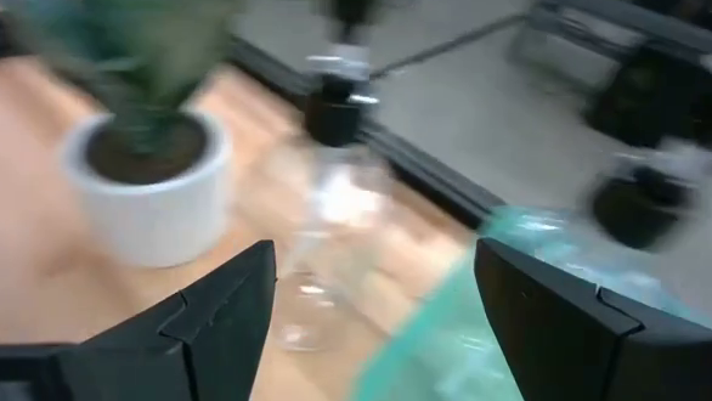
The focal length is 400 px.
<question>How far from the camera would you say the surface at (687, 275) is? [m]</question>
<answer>1.544</answer>
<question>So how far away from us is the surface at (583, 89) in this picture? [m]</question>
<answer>2.583</answer>
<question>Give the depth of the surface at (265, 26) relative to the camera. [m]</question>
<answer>2.475</answer>
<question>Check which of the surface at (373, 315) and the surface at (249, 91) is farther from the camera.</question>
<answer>surface at (249, 91)</answer>
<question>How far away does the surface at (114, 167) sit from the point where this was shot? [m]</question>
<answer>0.232</answer>
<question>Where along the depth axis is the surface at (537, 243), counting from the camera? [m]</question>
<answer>0.277</answer>
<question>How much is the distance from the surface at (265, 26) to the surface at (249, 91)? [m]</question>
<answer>2.313</answer>
